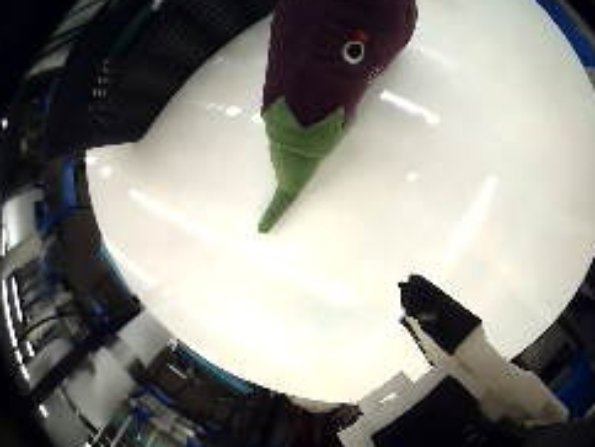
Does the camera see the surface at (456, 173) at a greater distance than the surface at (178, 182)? no
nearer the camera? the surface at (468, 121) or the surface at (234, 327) the surface at (468, 121)
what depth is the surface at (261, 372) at 23.3 centimetres
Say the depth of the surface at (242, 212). 17.5 centimetres
